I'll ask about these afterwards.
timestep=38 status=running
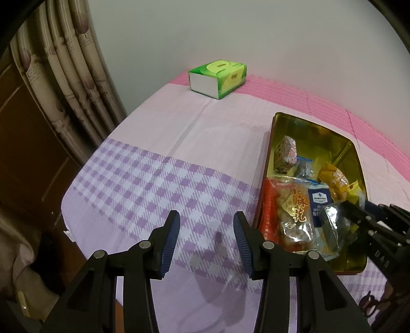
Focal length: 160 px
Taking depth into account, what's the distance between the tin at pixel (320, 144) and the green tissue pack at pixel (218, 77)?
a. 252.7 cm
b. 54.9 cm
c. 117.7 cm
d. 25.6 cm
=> d. 25.6 cm
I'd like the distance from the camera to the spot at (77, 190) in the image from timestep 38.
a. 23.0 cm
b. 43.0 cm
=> a. 23.0 cm
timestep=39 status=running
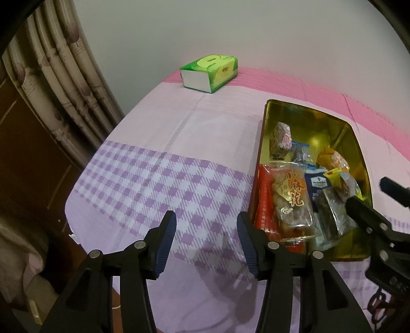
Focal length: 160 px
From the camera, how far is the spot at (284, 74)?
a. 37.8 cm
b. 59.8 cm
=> a. 37.8 cm
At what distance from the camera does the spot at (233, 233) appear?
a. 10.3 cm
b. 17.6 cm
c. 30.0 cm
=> b. 17.6 cm
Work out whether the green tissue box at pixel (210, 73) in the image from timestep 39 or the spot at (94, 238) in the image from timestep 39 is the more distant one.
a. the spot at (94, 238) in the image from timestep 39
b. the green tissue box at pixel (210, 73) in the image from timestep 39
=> b. the green tissue box at pixel (210, 73) in the image from timestep 39
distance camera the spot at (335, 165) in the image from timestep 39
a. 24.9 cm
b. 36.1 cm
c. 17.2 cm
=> c. 17.2 cm
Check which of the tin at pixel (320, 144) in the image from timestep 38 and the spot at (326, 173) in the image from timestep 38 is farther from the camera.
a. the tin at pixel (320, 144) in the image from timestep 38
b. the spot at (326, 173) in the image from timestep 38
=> a. the tin at pixel (320, 144) in the image from timestep 38
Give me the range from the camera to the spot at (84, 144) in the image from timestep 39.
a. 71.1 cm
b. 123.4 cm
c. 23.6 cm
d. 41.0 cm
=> a. 71.1 cm
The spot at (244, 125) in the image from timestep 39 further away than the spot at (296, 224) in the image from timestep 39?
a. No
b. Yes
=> b. Yes
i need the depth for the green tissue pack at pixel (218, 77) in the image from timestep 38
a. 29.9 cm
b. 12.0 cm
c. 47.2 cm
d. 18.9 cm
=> a. 29.9 cm
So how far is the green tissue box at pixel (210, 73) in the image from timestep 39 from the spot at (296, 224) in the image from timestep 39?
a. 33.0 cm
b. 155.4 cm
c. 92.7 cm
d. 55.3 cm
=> a. 33.0 cm
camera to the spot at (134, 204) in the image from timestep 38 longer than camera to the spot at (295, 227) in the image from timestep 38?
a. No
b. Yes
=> b. Yes
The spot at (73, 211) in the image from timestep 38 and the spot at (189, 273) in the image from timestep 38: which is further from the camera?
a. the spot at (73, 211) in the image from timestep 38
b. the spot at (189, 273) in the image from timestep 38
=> a. the spot at (73, 211) in the image from timestep 38
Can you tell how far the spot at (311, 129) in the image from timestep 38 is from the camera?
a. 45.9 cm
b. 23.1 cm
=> b. 23.1 cm
